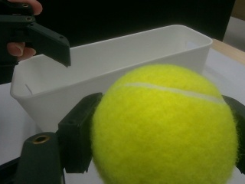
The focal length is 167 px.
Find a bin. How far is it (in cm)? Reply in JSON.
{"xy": [113, 64], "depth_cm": 29.4}
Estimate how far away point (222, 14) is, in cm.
127.9
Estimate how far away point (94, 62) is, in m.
0.276
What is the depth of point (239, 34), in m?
2.178
